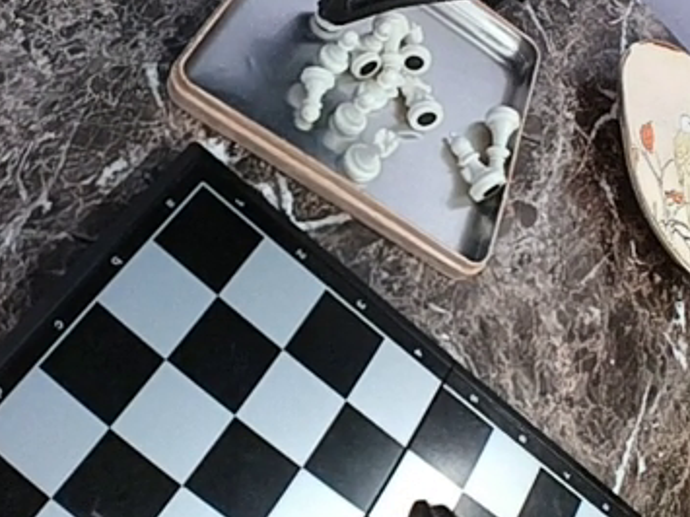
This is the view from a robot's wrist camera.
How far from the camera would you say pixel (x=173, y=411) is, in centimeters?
22.2 centimetres
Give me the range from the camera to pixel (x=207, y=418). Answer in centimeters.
22.6 centimetres
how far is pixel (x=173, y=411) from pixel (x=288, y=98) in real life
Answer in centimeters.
15.6 centimetres
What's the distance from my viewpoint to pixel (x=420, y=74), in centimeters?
34.6 centimetres
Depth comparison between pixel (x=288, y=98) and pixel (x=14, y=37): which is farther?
pixel (x=288, y=98)
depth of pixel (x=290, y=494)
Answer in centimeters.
23.1 centimetres
